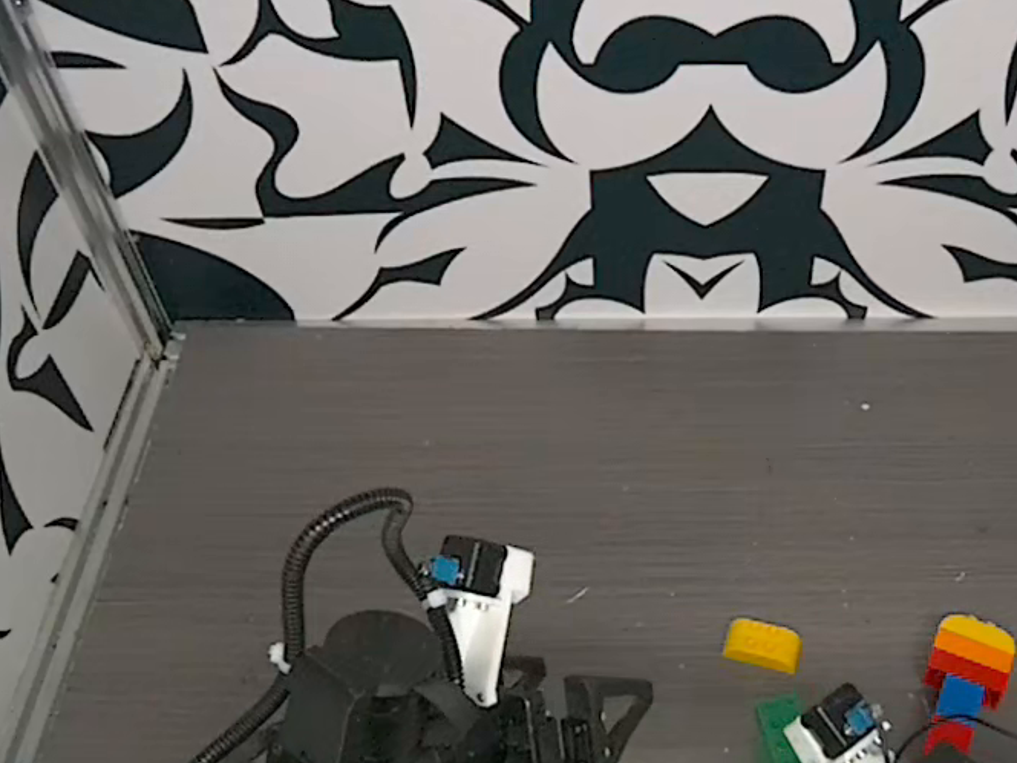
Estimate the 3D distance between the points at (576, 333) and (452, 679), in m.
0.690
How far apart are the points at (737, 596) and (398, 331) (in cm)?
47.2
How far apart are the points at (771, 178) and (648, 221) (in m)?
0.129
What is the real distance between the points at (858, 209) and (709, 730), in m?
0.539
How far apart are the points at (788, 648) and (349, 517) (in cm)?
54.8
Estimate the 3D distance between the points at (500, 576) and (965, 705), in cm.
46.7
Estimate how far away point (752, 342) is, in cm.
126.2
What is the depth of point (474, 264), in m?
1.209
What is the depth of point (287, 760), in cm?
55.8
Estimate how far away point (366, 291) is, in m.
1.235
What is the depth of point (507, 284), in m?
1.230
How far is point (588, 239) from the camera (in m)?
1.183
